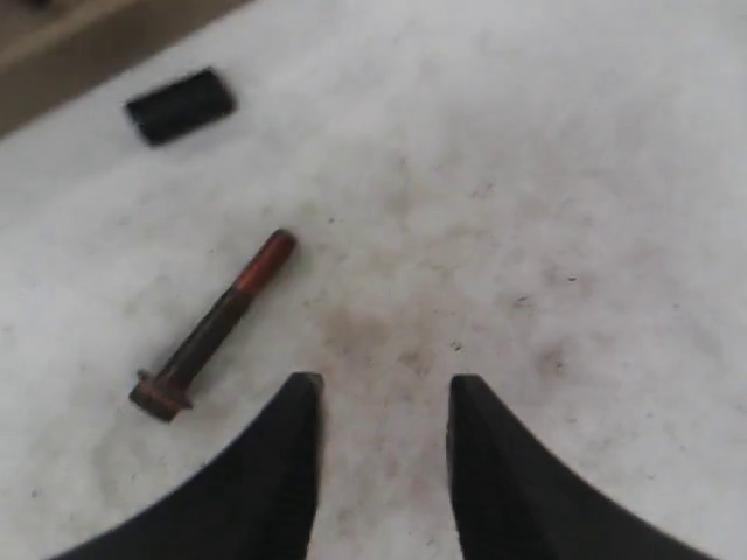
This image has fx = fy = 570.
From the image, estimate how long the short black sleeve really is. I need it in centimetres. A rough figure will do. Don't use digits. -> Four centimetres.
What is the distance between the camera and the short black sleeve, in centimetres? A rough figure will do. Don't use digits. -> Twenty centimetres.
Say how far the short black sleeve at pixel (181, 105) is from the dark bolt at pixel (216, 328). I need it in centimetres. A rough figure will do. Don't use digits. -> Eight centimetres.
